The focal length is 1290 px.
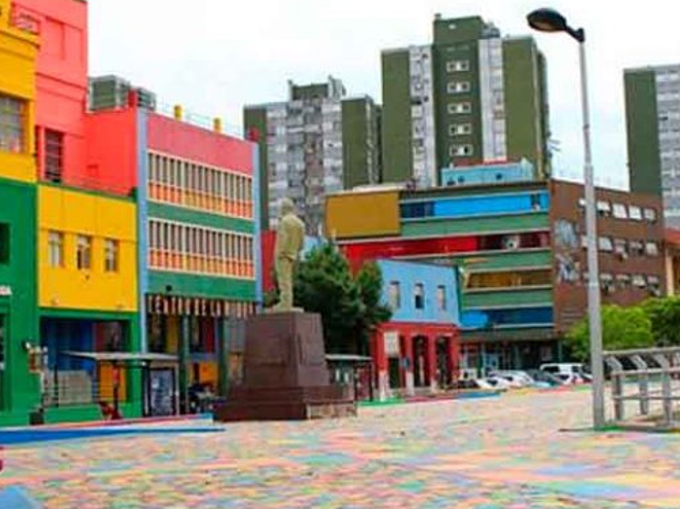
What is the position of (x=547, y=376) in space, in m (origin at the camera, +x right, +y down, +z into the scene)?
(11.61, 6.84, 71.83)

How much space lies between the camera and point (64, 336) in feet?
159

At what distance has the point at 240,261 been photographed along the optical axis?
56910mm

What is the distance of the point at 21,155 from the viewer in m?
44.4

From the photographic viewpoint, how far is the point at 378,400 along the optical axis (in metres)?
53.0

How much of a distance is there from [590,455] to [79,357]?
109ft

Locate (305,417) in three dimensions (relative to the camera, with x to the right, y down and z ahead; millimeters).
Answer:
(-720, 3453, 27359)

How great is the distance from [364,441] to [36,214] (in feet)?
95.7

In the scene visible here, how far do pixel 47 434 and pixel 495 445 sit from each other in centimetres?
1333

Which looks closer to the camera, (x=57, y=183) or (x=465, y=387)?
(x=57, y=183)

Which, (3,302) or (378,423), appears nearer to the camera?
(378,423)

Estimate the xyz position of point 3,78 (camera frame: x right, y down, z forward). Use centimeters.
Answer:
(-1129, -593, 4367)

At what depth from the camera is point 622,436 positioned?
16.6 m

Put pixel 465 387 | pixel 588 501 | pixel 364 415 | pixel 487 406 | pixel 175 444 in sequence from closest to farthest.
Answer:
pixel 588 501
pixel 175 444
pixel 364 415
pixel 487 406
pixel 465 387

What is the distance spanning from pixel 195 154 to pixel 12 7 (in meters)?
10.2

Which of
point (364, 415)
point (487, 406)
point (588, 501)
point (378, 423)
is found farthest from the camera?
point (487, 406)

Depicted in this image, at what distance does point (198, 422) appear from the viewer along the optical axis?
3071 cm

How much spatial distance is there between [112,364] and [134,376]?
12.3ft

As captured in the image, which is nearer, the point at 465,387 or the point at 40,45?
the point at 40,45

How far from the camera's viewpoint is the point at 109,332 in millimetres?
50037

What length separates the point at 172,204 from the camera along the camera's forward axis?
52.7m

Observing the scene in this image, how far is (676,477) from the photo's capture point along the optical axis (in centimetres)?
1053

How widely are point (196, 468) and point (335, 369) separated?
3721cm
